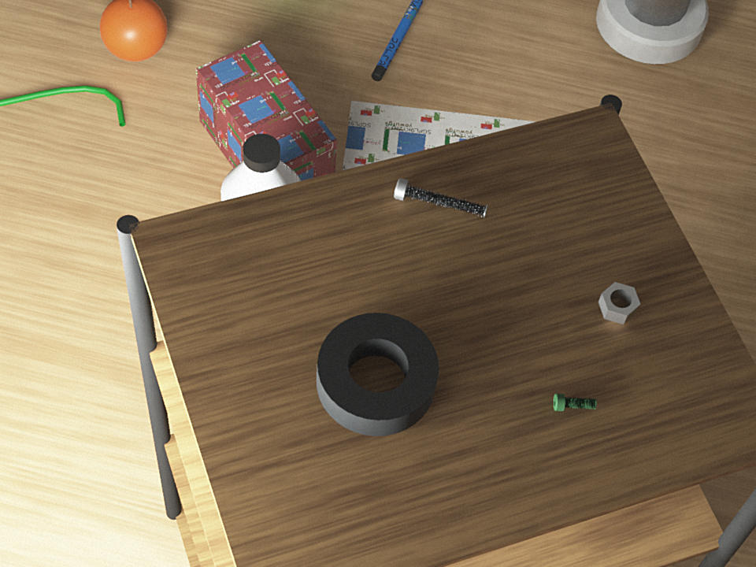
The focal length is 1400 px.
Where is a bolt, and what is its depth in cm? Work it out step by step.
Pixel: (572, 402)
Edges: (554, 402), (596, 402)
Size in pixels = 596 - 554 = 42 px
Actual size ≈ 2.3 cm
Depth = focal length × actual size / size in pixels = 1400 × 2.3 / 42 = 76.7 cm
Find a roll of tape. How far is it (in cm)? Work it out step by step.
Pixel: (368, 404)
Edges: (316, 374), (438, 374)
Size in pixels = 438 - 316 = 122 px
Actual size ≈ 6.4 cm
Depth = focal length × actual size / size in pixels = 1400 × 6.4 / 122 = 73.4 cm
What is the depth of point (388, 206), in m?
0.818
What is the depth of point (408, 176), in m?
0.830
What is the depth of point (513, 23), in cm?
147.4
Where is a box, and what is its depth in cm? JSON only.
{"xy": [262, 105], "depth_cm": 129.3}
